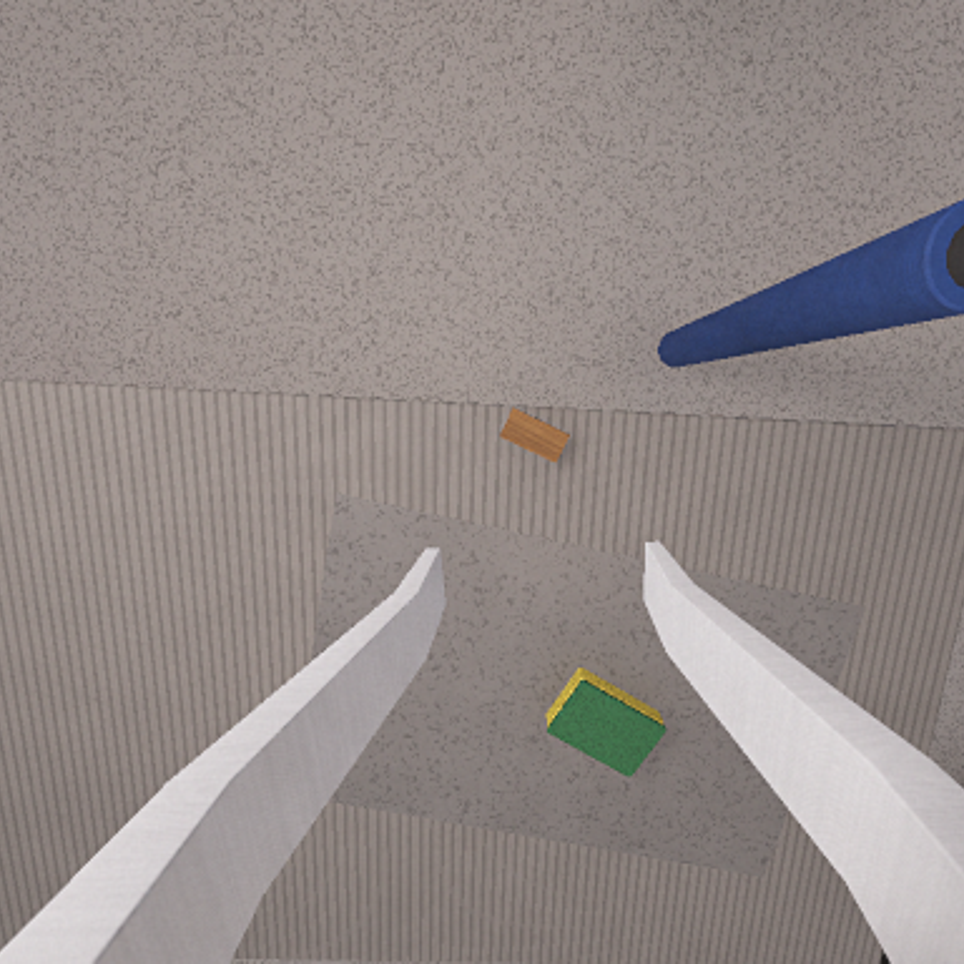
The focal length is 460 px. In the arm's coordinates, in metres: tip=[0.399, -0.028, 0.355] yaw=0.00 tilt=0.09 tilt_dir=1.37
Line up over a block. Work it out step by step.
Block: at (535, 435)
Spot straight below the gripper: (534, 461)
Error right in the image ≈ 0.001 m
Error up in the image ≈ 0.024 m
Image right, in the arm's axes = (cos(yaw), sin(yaw)) = (cos(0.00), sin(0.00)) = (1.000, 0.000)
Image up, in the arm's axes = (-sin(yaw), cos(yaw)) = (0.000, 1.000)
Move = error right × image right + error up × image up = 0.001 × (1.000, 0.000) + 0.024 × (0.000, 1.000) = (0.001, 0.024) m
New position = tip + move = (0.399, -0.028) + (0.001, 0.024) = (0.400, -0.004) m
Length of the move = √(0.001² + 0.024²) = 0.024 m
Already lined up (within 0.02 m)? 0.024 ≥ 0.02, so no
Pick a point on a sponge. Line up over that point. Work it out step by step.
Sponge: at (606, 721)
Spot straight below the gripper: (534, 461)
Error right in the image ≈ 0.058 m
Error up in the image ≈ -0.246 m
Image right, in the arm's axes = (cos(yaw), sin(yaw)) = (cos(0.00), sin(0.00)) = (1.000, 0.000)
Image up, in the arm's axes = (-sin(yaw), cos(yaw)) = (0.000, 1.000)
Move = error right × image right + error up × image up = 0.058 × (1.000, 0.000) + (-0.246) × (0.000, 1.000) = (0.058, -0.246) m
New position = tip + move = (0.399, -0.028) + (0.058, -0.246) = (0.457, -0.274) m
Length of the move = √(0.058² + (-0.246)²) = 0.253 m
Already lined up (within 0.02 m)? 0.253 ≥ 0.02, so no
